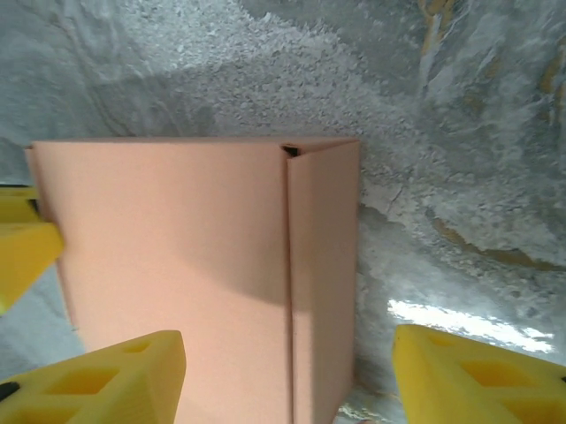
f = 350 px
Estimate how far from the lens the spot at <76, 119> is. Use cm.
21.0 centimeters.
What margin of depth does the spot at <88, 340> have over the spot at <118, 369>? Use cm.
12.0 centimeters.
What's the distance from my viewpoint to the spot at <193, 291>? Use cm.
12.3 centimeters.
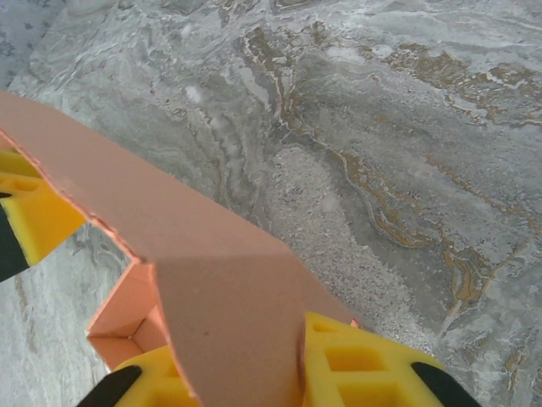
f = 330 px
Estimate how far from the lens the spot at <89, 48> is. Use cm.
48.9 centimeters.
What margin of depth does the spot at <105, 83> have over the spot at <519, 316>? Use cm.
26.3 centimeters.
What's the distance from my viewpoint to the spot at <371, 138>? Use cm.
23.8 centimeters.
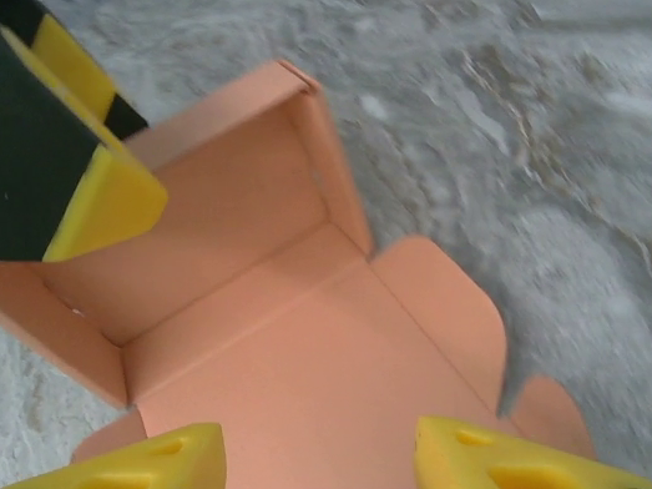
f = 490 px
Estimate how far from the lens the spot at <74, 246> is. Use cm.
12.9 centimeters.
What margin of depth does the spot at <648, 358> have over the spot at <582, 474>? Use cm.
13.2 centimeters.
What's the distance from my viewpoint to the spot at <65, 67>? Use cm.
20.9 centimeters.
